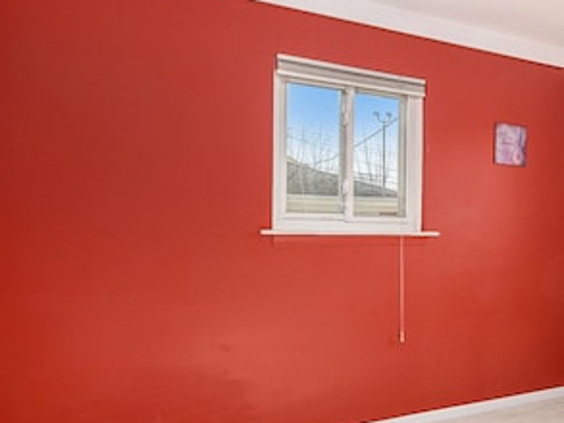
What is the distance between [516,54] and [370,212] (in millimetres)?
1499

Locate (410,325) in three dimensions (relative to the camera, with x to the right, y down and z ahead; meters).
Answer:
(0.78, 0.69, 3.34)

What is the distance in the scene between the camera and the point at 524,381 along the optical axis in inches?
142

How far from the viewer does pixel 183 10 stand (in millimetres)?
2935

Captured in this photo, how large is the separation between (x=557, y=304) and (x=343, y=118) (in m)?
2.01

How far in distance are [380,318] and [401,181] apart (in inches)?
33.1

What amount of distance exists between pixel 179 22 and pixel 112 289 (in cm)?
129

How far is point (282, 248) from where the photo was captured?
3.08m

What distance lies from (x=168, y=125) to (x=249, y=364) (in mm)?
1236

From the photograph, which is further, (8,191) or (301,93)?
(301,93)

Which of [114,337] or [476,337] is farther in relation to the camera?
[476,337]

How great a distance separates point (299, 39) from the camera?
3130mm

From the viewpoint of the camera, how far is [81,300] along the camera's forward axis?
2761 mm

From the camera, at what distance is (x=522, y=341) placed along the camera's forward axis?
11.8ft

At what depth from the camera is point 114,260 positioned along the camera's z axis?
2804 millimetres

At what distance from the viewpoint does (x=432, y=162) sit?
134 inches

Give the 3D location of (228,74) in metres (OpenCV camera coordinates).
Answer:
(-0.24, -0.68, 2.99)

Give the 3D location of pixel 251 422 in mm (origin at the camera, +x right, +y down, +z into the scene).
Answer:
(-139, 1080, 2985)

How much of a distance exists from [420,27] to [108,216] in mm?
2020

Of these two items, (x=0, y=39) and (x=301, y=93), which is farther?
(x=301, y=93)

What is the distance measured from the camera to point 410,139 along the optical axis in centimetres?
342
